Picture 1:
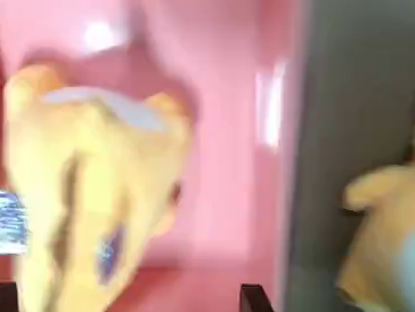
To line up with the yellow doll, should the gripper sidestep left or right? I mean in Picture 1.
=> Left.
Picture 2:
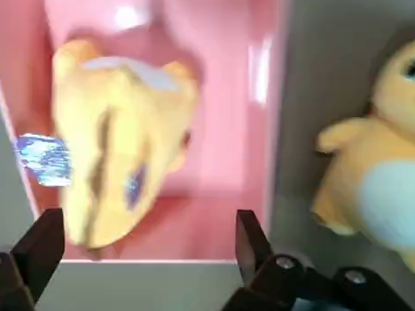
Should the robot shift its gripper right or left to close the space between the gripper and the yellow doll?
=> Left.
